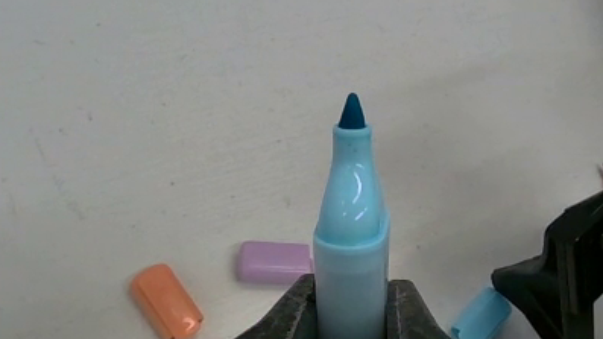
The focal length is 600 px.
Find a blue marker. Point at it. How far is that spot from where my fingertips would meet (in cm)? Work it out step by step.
Where the fingertips would meet: pixel (357, 291), depth: about 14.9 cm
Blue marker: pixel (351, 250), depth: about 11.1 cm
Forward = object depth - fingertip depth = 11.1 - 14.9 = -3.8 cm
Right of the fingertips: about 0.0 cm
Down from the fingertips: about -1.2 cm
Straight-line distance = sqrt(forward^2 + right^2 + down^2) = sqrt((-3.8)^2 + 0.0^2 + (-1.2)^2) = 4.0 cm
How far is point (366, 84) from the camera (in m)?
0.420
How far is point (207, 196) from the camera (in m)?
0.360
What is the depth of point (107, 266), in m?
0.330
